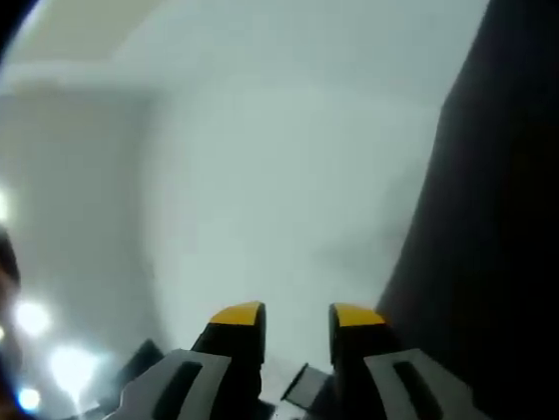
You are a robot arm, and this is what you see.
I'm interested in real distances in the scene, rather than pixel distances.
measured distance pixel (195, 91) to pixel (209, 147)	329 millimeters
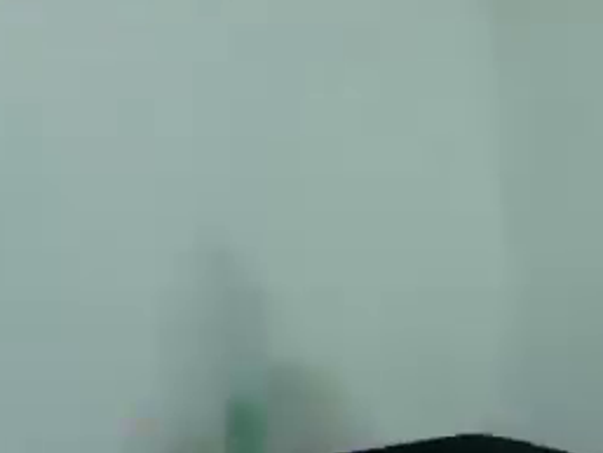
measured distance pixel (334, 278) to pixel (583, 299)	415 millimeters
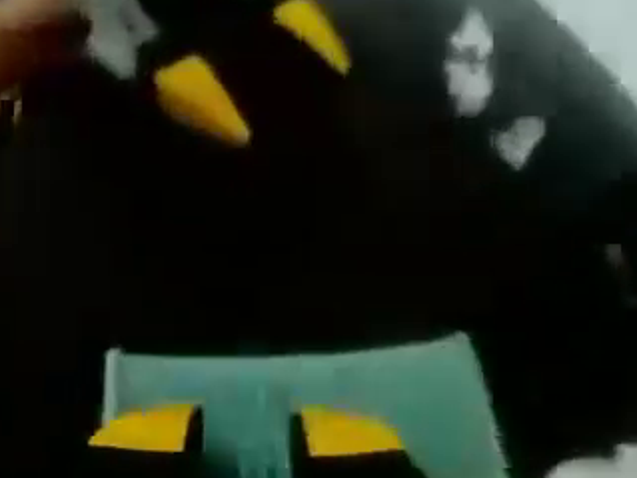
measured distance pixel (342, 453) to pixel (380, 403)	79 millimeters
